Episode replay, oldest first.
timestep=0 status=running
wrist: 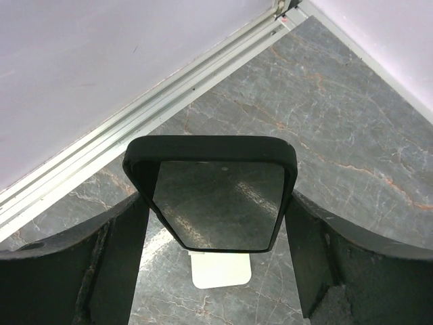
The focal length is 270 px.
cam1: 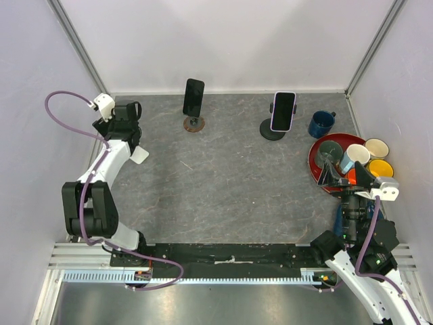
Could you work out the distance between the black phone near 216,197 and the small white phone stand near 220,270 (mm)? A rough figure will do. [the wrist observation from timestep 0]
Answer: About 191 millimetres
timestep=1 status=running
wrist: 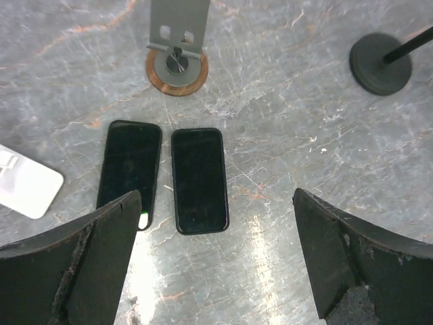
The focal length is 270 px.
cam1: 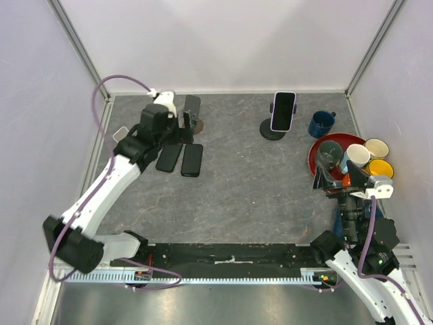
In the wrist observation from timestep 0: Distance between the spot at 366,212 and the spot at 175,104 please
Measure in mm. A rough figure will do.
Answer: About 291 millimetres
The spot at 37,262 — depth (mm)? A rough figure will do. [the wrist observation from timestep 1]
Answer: About 65 millimetres
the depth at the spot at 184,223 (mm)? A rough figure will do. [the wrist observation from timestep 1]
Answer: About 368 millimetres
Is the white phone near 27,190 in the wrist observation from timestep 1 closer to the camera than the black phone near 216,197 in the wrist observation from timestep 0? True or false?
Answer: False
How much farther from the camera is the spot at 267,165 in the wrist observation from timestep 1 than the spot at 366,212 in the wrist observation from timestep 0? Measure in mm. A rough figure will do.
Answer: 74 millimetres
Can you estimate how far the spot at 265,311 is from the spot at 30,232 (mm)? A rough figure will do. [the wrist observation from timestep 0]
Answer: About 279 millimetres
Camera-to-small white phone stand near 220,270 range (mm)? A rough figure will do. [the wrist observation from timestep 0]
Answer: About 294 millimetres
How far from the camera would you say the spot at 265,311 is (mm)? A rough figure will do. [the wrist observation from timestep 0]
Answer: About 292 millimetres
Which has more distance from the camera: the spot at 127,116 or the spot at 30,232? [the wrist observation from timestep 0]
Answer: The spot at 127,116
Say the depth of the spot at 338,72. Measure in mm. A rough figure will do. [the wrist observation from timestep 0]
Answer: About 389 millimetres
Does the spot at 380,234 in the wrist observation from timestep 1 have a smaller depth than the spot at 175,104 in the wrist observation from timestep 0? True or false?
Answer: True
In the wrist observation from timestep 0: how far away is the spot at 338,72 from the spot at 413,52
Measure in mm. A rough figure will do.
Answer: About 100 millimetres
